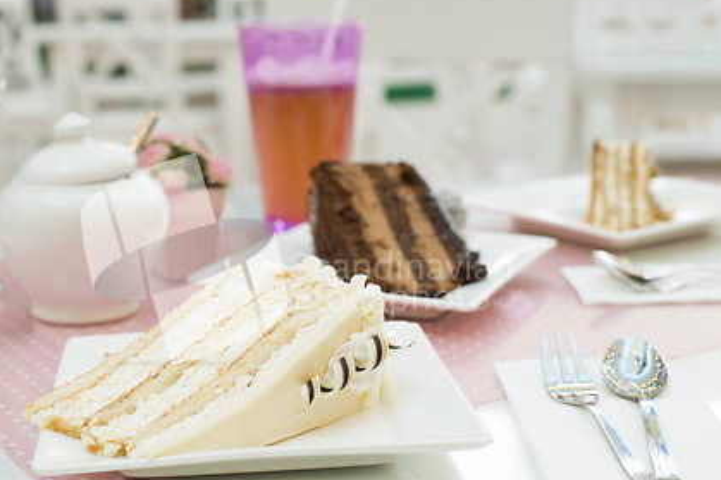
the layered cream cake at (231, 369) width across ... 7.2cm
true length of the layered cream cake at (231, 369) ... 15.7cm
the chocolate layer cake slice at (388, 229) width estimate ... 7.2cm
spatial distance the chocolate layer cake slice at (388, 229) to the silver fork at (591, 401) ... 22.6cm
